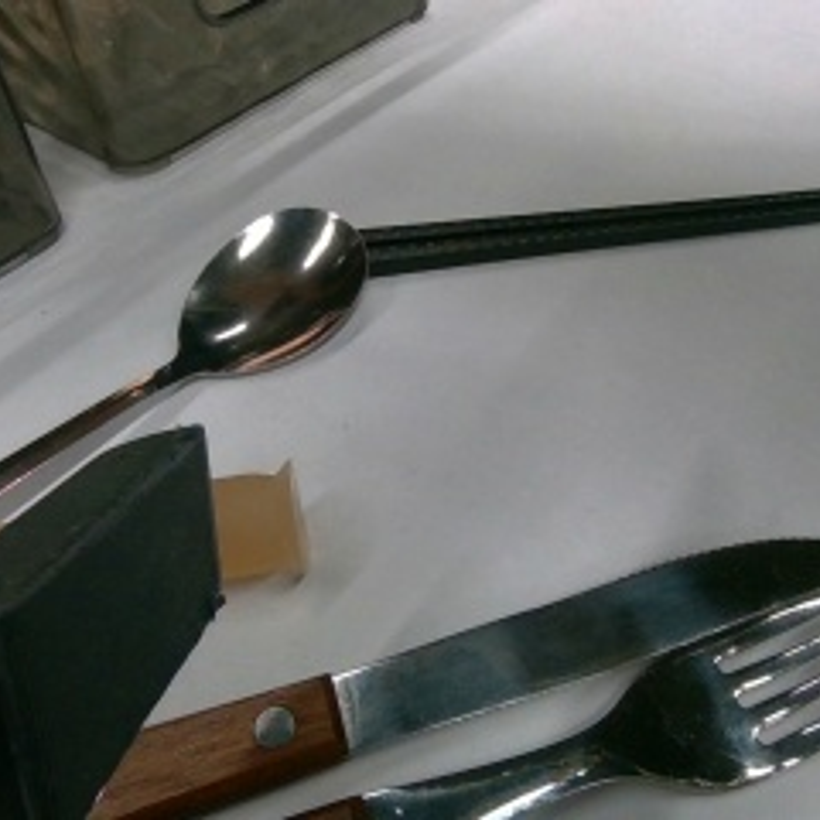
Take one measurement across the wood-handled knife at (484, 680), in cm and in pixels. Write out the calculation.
True size ≈ 1.3 cm
Opposite edges: (468, 632), (493, 707)
Size in the image = √((493 - 468)² + (707 - 632)²) = 79 px
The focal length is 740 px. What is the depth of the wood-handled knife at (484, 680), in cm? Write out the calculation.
Depth = focal length × true size / size in the image = 740 × 1.3 / 79 = 12.2 cm
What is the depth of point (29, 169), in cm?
17.6
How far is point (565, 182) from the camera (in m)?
0.226
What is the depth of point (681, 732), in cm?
12.0
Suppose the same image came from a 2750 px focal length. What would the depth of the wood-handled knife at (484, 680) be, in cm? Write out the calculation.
Depth = focal length × true size / size in the image = 2750 × 1.3 / 79 = 45.3 cm
